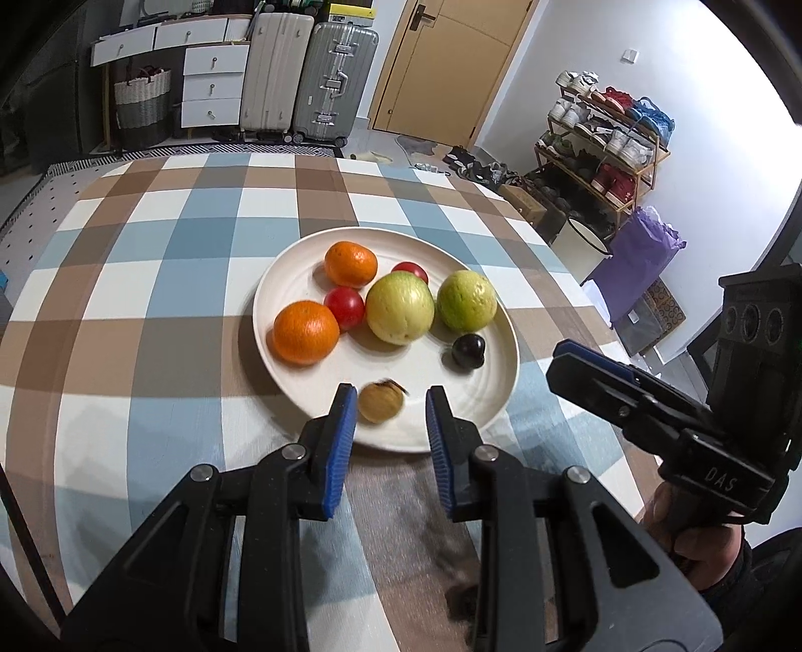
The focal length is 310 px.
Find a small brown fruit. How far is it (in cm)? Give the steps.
Position in the image: (380, 401)
Opposite edges: (364, 417), (397, 384)
Span in pixels = √((397 - 364)² + (417 - 384)²) = 47 px
Physical span ≈ 2.8 cm
Depth = focal length · physical span / span in pixels = 310 · 2.8 / 47 = 18.5 cm
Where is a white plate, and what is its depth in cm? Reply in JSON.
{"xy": [360, 358], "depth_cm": 21.0}
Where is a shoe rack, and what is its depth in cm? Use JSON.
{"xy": [641, 175], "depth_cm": 95.2}
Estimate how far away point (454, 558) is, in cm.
13.7
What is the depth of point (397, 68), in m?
1.656
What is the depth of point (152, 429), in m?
0.132
